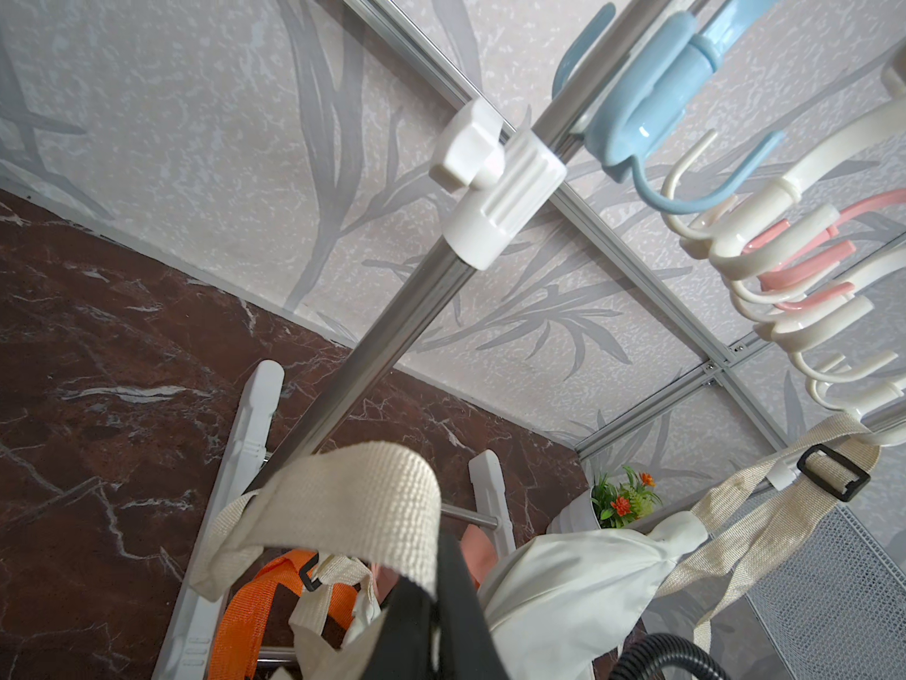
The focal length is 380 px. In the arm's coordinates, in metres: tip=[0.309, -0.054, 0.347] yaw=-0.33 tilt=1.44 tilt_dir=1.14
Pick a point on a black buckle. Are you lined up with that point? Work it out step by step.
Black buckle: pixel (839, 459)
Going straight down, the gripper lands: below the image
Offset right in the image ~ 0.335 m
Offset up in the image ~ 0.138 m
Image right, in the arm's axes = (cos(yaw), sin(yaw)) = (cos(-0.33), sin(-0.33)) = (0.946, -0.324)
Image up, in the arm's axes = (-sin(yaw), cos(yaw)) = (0.324, 0.946)
Move = offset right * image right + offset up * image up = 0.335 * (0.946, -0.324) + 0.138 * (0.324, 0.946) = (0.362, 0.022) m
Target = tip + move = (0.309, -0.054) + (0.362, 0.022) = (0.671, -0.032) m
Length of the move = sqrt(0.362**2 + 0.022**2) = 0.363 m
Lined up (within 0.02 m)? 0.363 >= 0.02, so no
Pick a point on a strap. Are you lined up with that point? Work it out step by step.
Strap: pixel (760, 542)
Going straight down, the gripper lands: below the image
Offset right in the image ~ 0.359 m
Offset up in the image ~ 0.120 m
Image right, in the arm's axes = (cos(yaw), sin(yaw)) = (cos(-0.33), sin(-0.33)) = (0.946, -0.324)
Image up, in the arm's axes = (-sin(yaw), cos(yaw)) = (0.324, 0.946)
Move = offset right * image right + offset up * image up = 0.359 * (0.946, -0.324) + 0.120 * (0.324, 0.946) = (0.378, -0.003) m
Target = tip + move = (0.309, -0.054) + (0.378, -0.003) = (0.687, -0.057) m
Length of the move = sqrt(0.378**2 + (-0.003)**2) = 0.378 m
Lined up (within 0.02 m)? 0.378 >= 0.02, so no
